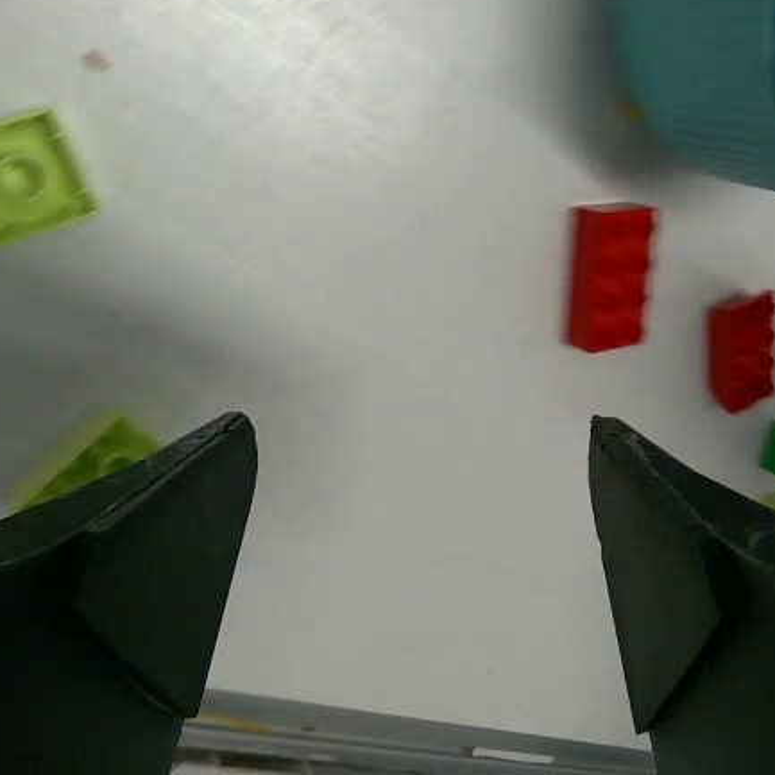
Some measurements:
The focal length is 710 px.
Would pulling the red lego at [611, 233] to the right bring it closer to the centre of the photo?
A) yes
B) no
B)
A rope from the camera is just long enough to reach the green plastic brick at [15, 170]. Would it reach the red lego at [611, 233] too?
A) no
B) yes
A)
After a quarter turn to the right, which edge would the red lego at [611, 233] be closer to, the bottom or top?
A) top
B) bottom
B)
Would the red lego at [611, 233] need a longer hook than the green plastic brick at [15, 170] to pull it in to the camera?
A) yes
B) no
A)
